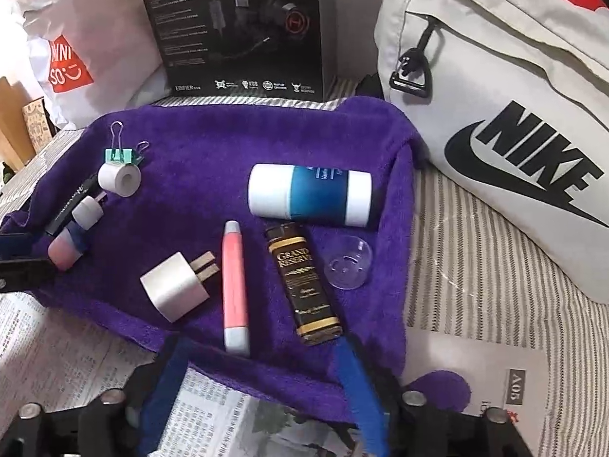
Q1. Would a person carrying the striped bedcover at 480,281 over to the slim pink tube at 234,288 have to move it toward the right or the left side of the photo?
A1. left

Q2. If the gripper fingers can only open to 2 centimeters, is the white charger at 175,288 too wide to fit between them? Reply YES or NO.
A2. YES

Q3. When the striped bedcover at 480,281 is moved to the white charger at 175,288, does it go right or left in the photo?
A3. left

